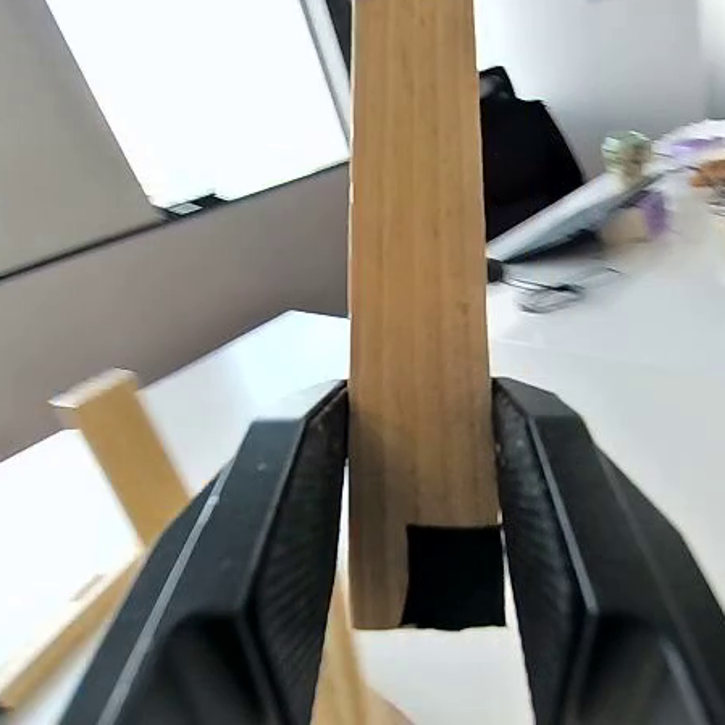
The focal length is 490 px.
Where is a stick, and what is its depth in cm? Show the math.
Location: (414, 275)
Opposite edges: (349, 290), (485, 289)
Size in the image = √((485 − 349)² + (290 − 289)²) = 136 px
Physical size ≈ 2.7 cm
Distance from the camera = focal length × physical size / size in the image = 490 × 2.7 / 136 = 9.7 cm
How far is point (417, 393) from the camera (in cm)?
9.6
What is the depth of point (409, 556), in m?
0.093
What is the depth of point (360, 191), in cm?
10.3
